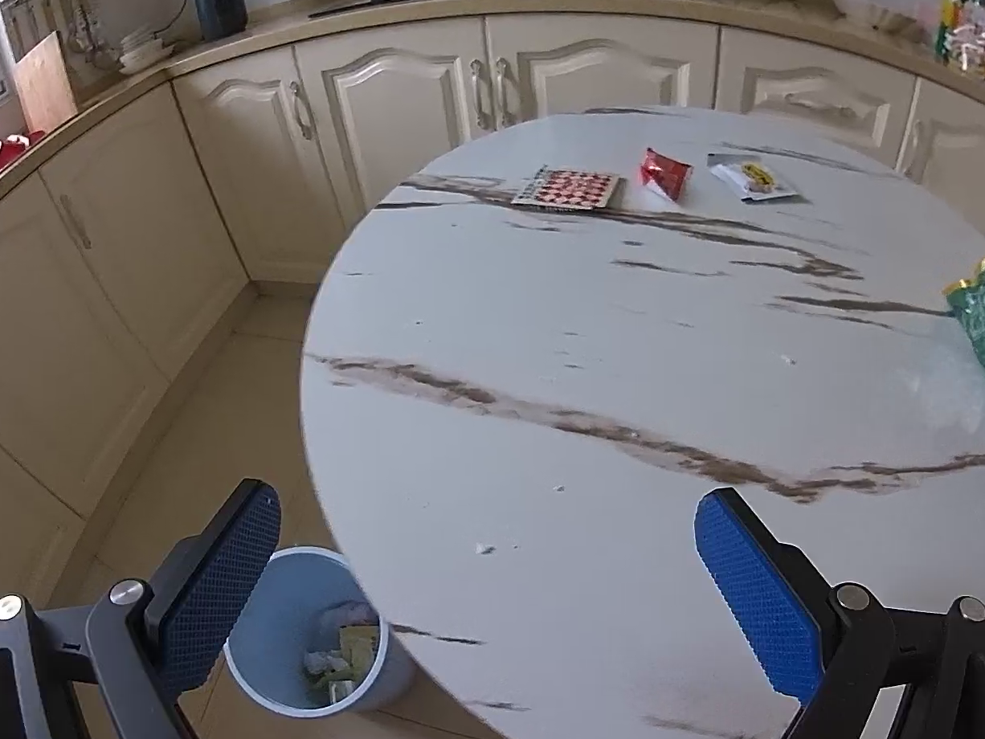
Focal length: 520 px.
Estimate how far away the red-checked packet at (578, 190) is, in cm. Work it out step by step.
Physical size ~ 6.8 cm
Edge pixels: (524, 186), (617, 194)
Apparent size = sqrt((617 - 524)**2 + (194 - 186)**2) = 93 px
Depth = focal length * physical size / apparent size = 520 * 6.8 / 93 = 38.0 cm
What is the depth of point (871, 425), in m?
0.190
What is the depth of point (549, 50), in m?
0.788
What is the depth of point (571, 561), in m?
0.177
